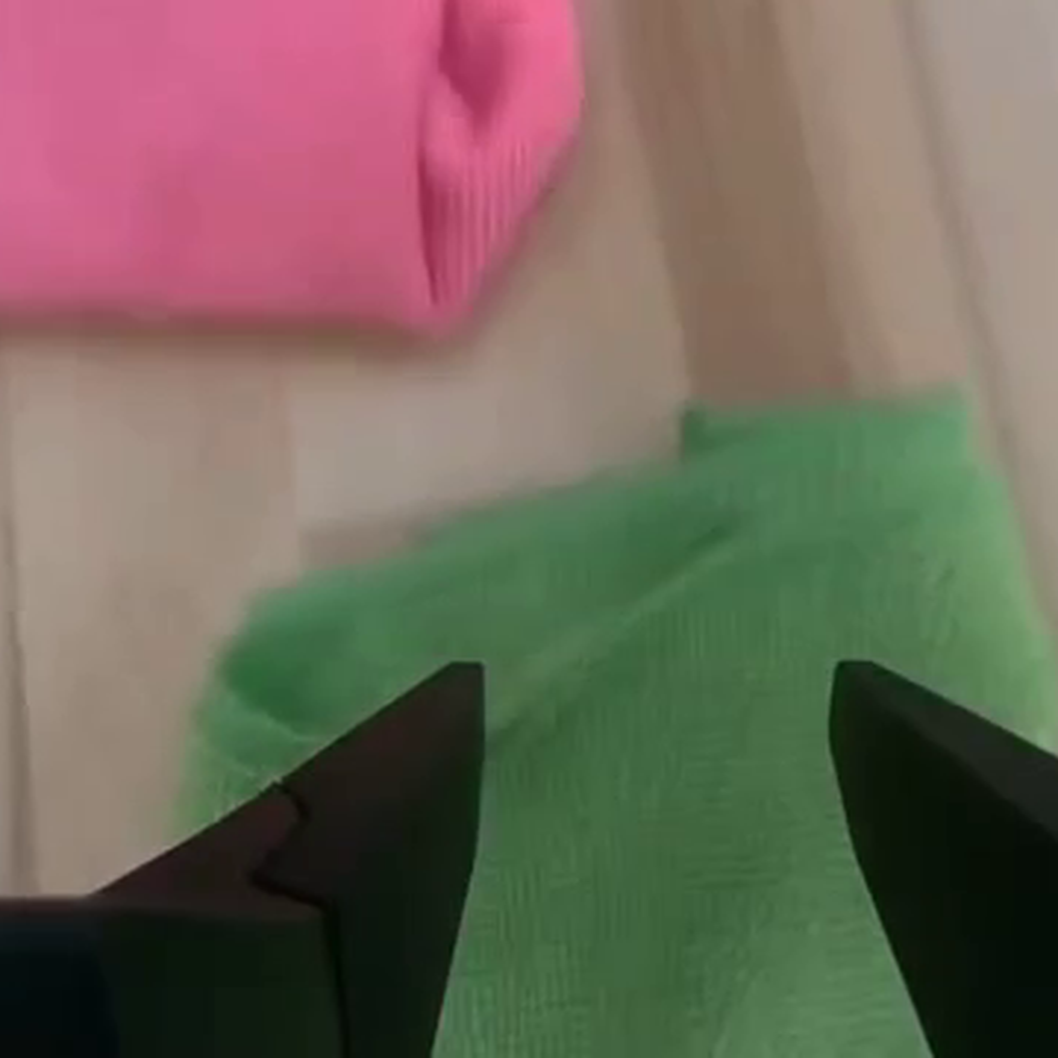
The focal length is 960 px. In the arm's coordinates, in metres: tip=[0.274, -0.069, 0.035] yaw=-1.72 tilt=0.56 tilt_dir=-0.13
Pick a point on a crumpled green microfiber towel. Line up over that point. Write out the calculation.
Crumpled green microfiber towel: at (665, 733)
Going straight down, the gripper lands at: (656, 705)
Error right in the image ≈ 0.002 m
Error up in the image ≈ -0.004 m
Image right, in the arm's axes = (cos(yaw), sin(yaw)) = (cos(-1.72), sin(-1.72)) = (-0.149, -0.989)
Image up, in the arm's axes = (-sin(yaw), cos(yaw)) = (0.989, -0.149)
Move = error right × image right + error up × image up = 0.002 × (-0.149, -0.989) + (-0.004) × (0.989, -0.149) = (-0.004, -0.001) m
New position = tip + move = (0.274, -0.069) + (-0.004, -0.001) = (0.270, -0.070) m
Distance to move = √((-0.004)² + (-0.001)²) = 0.004 m
Lined up before moving (within 0.02 m)? 0.004 < 0.02, so yes
